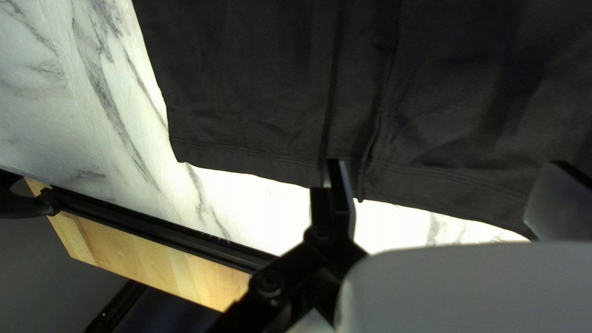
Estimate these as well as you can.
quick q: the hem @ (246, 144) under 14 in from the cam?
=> Yes.
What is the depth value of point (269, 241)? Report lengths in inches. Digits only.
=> 11.7
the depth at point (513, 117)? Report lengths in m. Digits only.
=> 0.169
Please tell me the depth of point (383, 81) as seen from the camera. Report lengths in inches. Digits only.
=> 7.0
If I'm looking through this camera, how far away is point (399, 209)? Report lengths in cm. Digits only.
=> 22.8
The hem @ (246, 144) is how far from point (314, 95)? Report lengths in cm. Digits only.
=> 6.5
